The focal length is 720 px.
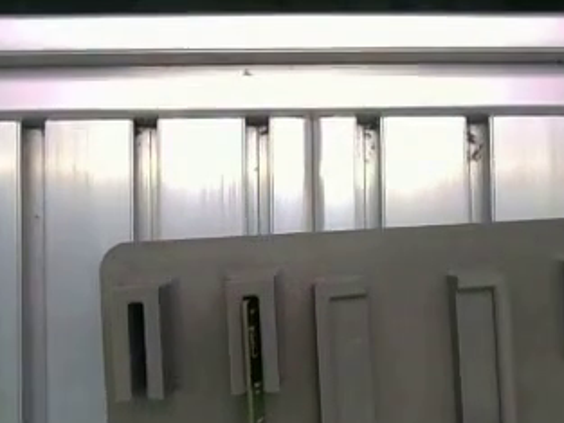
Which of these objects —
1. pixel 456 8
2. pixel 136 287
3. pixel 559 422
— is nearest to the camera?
pixel 136 287

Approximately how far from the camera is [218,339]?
0.244 m

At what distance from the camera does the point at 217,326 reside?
0.244 meters

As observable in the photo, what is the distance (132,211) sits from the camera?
254 mm

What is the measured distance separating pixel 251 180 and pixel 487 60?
0.320ft

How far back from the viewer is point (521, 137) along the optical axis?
0.843 feet

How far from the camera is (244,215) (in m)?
0.254

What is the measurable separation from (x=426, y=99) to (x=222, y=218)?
85 millimetres

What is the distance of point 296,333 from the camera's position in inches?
9.54

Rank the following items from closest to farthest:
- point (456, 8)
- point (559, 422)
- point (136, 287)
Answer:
point (136, 287) → point (559, 422) → point (456, 8)

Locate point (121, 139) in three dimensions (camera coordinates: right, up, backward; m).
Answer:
(-0.057, 0.026, -0.256)

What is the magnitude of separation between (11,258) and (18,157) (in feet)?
0.117

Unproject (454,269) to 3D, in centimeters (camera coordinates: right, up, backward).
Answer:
(6.0, -2.0, -24.5)

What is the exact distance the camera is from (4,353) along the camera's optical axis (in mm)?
251

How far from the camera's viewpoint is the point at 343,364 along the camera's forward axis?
23.5 centimetres

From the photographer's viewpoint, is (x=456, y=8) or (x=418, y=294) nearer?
(x=418, y=294)

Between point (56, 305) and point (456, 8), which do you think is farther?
point (456, 8)

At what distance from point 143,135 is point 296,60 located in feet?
0.205

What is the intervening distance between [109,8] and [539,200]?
96.1cm

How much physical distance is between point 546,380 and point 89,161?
7.03 inches

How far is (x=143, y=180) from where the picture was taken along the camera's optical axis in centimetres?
25.8

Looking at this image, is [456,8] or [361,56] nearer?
[361,56]

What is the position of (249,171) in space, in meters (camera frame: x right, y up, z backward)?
(-0.012, 0.014, -0.260)
